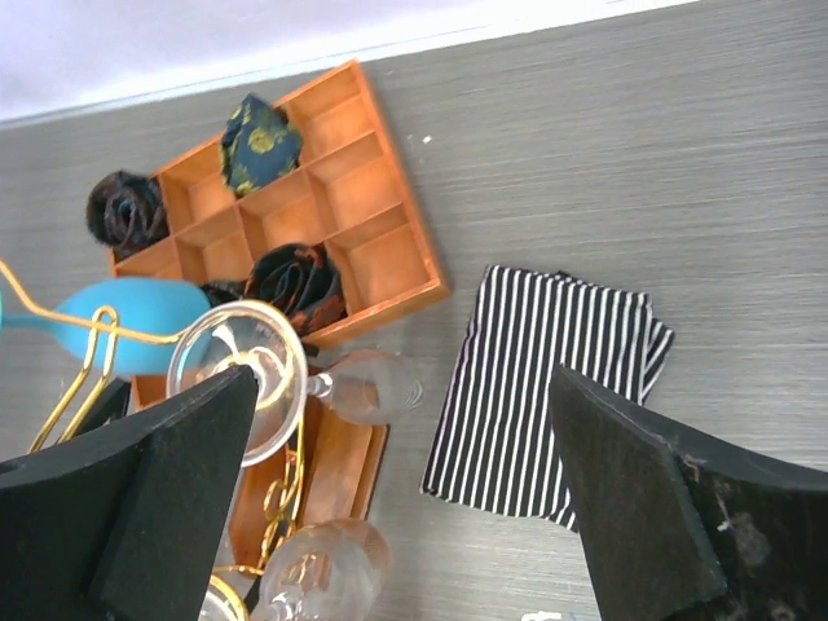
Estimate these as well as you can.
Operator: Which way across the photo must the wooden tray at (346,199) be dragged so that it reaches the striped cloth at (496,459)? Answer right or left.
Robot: right
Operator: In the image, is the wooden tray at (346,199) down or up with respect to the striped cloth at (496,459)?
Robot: up
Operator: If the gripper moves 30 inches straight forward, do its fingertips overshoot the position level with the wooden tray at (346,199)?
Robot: Yes
